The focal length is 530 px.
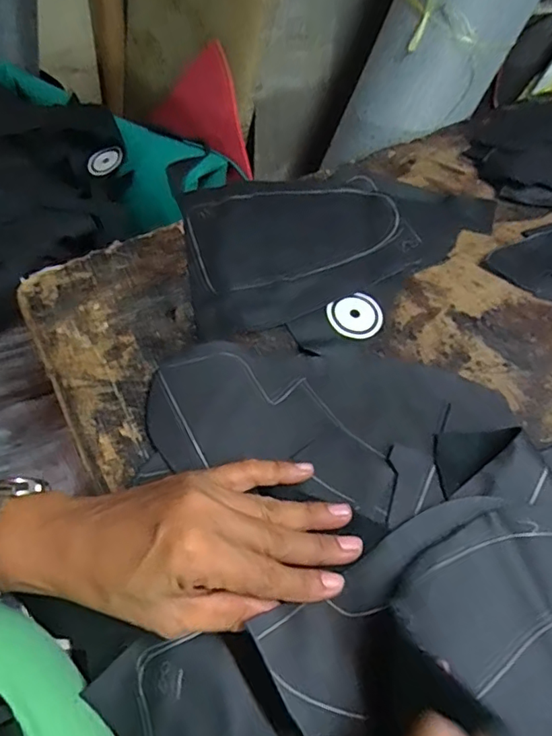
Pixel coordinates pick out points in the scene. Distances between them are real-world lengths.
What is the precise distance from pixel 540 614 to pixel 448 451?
0.097 meters

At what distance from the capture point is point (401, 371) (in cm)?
36.7

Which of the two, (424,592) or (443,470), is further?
(443,470)

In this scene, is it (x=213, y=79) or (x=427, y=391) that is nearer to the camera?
(x=427, y=391)

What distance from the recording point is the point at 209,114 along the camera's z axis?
0.608 meters

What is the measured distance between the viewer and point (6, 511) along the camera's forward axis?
0.877 ft

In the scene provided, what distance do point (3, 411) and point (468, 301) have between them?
1.860 ft

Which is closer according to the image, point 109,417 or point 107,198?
point 109,417

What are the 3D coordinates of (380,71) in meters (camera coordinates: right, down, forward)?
(0.099, -0.282, 0.505)

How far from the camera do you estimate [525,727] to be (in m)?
0.254

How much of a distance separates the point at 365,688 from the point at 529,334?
0.870ft

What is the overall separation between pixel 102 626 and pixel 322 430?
17.0 cm

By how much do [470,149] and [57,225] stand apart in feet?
1.302

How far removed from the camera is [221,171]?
570mm

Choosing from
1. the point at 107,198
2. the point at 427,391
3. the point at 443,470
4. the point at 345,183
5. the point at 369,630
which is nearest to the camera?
the point at 369,630

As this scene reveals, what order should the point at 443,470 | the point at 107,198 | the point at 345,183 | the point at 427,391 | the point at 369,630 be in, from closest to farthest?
the point at 369,630 → the point at 443,470 → the point at 427,391 → the point at 345,183 → the point at 107,198

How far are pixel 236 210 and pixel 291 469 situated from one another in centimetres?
22.0

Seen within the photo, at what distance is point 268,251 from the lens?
401mm

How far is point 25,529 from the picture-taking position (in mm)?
264

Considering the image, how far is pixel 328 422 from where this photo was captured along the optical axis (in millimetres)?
338

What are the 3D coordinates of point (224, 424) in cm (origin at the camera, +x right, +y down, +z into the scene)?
(-3.2, 3.5, 33.4)

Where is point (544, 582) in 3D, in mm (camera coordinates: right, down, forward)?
(143, 114, 283)

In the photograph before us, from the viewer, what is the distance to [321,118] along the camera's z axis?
0.693 metres
